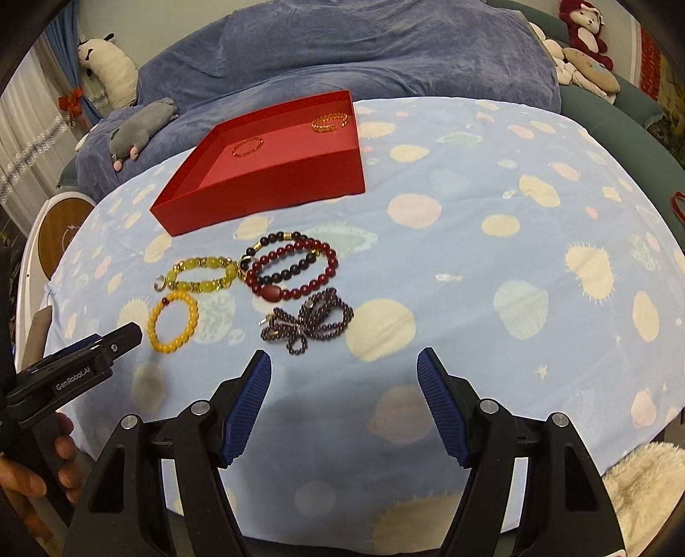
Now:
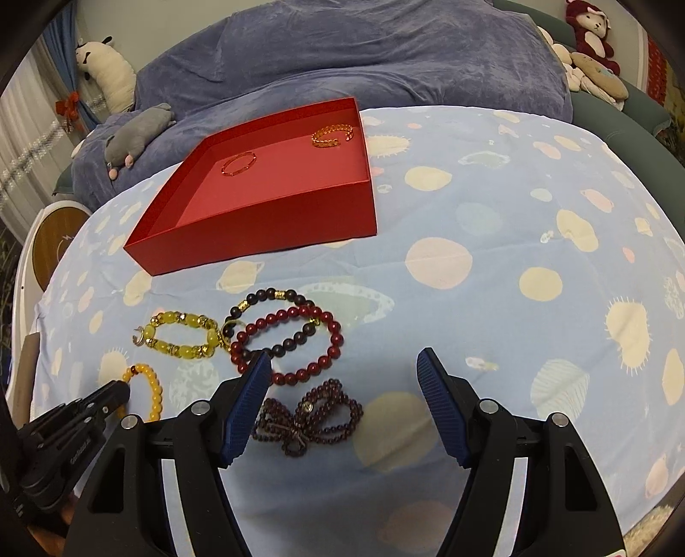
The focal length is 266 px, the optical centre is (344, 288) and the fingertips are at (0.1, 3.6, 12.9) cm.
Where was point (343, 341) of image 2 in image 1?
[338, 264]
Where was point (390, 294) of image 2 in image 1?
[375, 231]
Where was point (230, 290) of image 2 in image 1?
[245, 238]
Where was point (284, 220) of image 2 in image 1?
[290, 180]
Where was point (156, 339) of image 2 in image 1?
[178, 281]
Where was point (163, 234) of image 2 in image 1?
[187, 195]
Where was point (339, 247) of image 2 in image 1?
[335, 202]
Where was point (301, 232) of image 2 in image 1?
[303, 193]
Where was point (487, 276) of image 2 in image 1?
[454, 220]
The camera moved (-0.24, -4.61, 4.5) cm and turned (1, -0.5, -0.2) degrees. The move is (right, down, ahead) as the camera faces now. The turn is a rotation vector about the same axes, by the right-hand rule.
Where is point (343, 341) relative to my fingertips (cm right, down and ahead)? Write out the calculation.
Match in image 1: (338, 264)
Lens distortion: small
Without the rotation = (338, 264) rotated by (-1, 0.5, 0.2) degrees = (340, 269)
Parallax in y = 269 − 341 = -72 px
Pixels from centre = 269 − 288 = -19 px
Depth = (focal length × move down − pixels from centre × move ahead) / parallax = (266 × (-4.61) − (-19) × 4.5) / (-72) = (-1226.26 − (-85.5)) / (-72) = -1140.76 / (-72) = 15.8 cm
Right of the camera = (x − centre x) × depth / focal length = (343 − 344) × 15.8 / 266 = -0.1 cm
Down from the camera = (y − centre y) × depth / focal length = (341 − 288) × 15.8 / 266 = 3.1 cm
From the fingertips = (right, down, depth) − fingertips = (-0.1, 3.1, 15.8) − (0.1, 3.6, 12.9) = (-0.2, -0.5, 2.9) cm
Between the fingers? no
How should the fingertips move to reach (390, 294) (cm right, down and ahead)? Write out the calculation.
Match in image 1: (375, 231)
Lens distortion: small
Without the rotation = (375, 231) rotated by (-1, 0.5, 0.2) degrees = (377, 236)
Parallax in y = 236 − 294 = -58 px
Pixels from centre = 236 − 288 = -52 px
Depth = (focal length × move down − pixels from centre × move ahead) / parallax = (266 × (-4.61) − (-52) × 4.5) / (-58) = (-1226.26 − (-234)) / (-58) = -992.26 / (-58) = 17.1 cm
Right of the camera = (x − centre x) × depth / focal length = (390 − 344) × 17.1 / 266 = 3.0 cm
Down from the camera = (y − centre y) × depth / focal length = (294 − 288) × 17.1 / 266 = 0.4 cm
From the fingertips = (right, down, depth) − fingertips = (3.0, 0.4, 17.1) − (0.1, 3.6, 12.9) = (2.9, -3.2, 4.2) cm
Between the fingers? no
